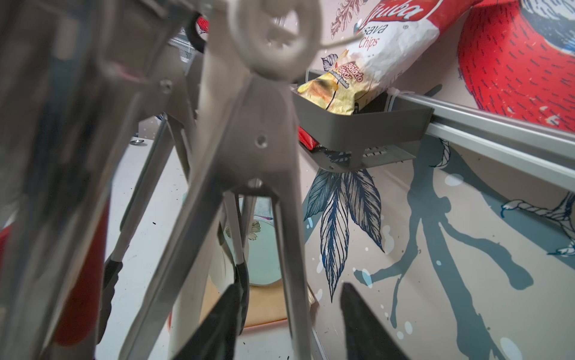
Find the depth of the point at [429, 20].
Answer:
It's about 0.233m away.
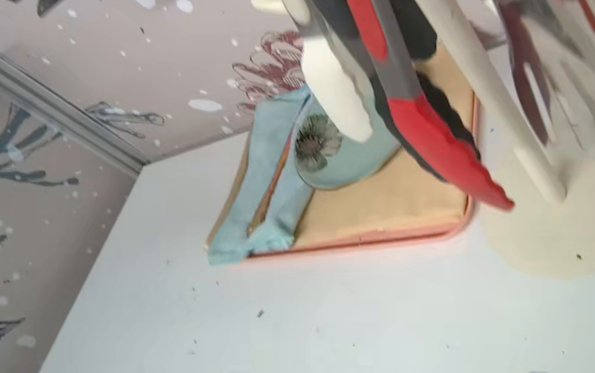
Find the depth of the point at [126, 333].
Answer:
It's about 0.724m away.
